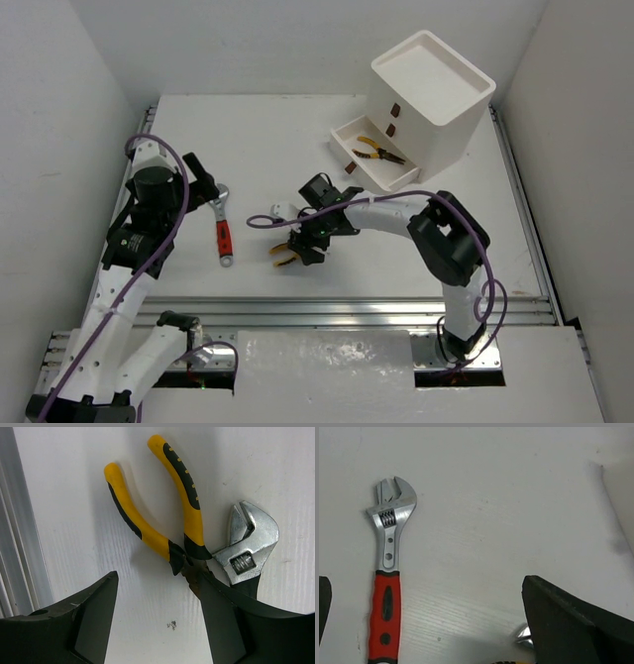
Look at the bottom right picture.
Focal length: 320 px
Is distance camera to the spot at pixel [557, 465] smaller than 20 cm? Yes or no?
No.
From where the camera sits, does the spot at pixel [330, 524] lie nearer than the spot at pixel [540, 540]? Yes or no?
Yes.
Does the camera see the spot at pixel [323, 608] at a greater distance than the red-handled adjustable wrench near [388, 600]? Yes or no?
No.
I need to know: is the spot at pixel [616, 463] over 23 cm from the camera? Yes or no?
Yes.
What depth does the camera see the spot at pixel [470, 480] at? In centimeters, please. Number only.
46.4
From where this photo was taken, how far away is the spot at pixel [438, 616]? In centimeters, please. Number only.
39.7
